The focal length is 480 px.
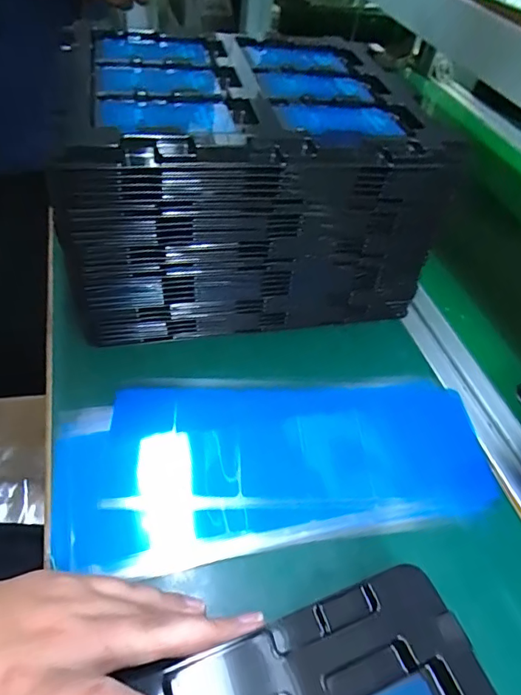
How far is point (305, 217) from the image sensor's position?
33.7cm

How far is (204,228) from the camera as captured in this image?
12.74 inches

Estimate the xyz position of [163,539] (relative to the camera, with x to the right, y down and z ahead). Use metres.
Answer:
(-0.057, 0.113, 0.286)

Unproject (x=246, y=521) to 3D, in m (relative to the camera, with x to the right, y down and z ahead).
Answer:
(-0.009, 0.105, 0.297)

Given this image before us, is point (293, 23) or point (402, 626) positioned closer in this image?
point (402, 626)

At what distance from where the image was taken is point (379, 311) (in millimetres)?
433

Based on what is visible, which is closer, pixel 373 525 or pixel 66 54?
pixel 373 525

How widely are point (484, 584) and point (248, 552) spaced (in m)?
0.145

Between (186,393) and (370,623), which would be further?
(186,393)

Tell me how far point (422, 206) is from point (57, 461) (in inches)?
12.15

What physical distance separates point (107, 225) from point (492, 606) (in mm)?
330

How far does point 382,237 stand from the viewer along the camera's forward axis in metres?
0.366

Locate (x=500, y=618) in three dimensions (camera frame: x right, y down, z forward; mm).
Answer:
(140, 158, 291)

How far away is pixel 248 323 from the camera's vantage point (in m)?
0.397

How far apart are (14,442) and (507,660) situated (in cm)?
82.0

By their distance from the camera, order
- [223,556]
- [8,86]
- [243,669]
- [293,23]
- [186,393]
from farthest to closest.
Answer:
[293,23], [8,86], [186,393], [223,556], [243,669]

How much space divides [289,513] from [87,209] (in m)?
0.226

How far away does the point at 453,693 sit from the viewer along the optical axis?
0.217 metres

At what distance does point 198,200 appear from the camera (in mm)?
307

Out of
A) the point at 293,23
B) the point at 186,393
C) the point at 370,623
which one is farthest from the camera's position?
the point at 293,23

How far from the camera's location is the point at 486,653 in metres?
0.281

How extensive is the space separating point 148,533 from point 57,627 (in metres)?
0.071

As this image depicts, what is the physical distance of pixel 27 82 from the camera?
442 mm
